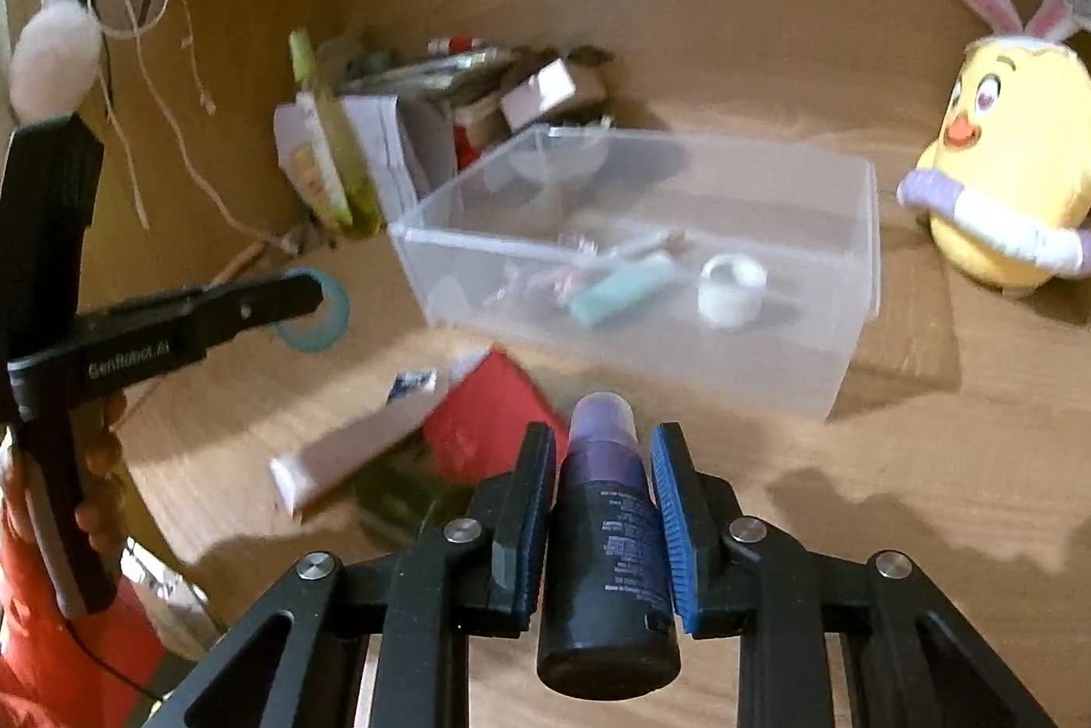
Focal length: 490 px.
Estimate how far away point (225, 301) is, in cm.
14.6
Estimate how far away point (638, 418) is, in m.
0.23
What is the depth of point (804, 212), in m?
0.31
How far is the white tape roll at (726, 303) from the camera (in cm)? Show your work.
Real span ~ 2.7 cm
Opposite edges: (698, 291), (765, 291)
Apparent span = 765 - 698 = 67 px
Distance from the camera = focal length * real span / apparent span = 490 * 2.7 / 67 = 19.7 cm
